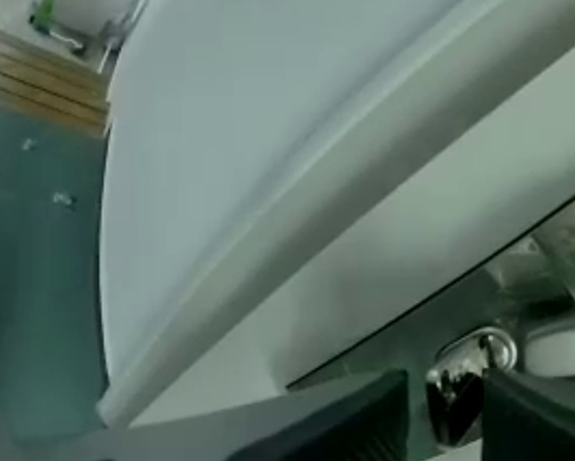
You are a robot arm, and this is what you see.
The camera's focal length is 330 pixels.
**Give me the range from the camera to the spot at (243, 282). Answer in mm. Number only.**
329

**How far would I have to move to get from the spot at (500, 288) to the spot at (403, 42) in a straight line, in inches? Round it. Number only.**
9

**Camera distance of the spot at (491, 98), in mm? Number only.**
165

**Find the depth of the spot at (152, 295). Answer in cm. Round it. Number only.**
57

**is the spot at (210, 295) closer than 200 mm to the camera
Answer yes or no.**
no

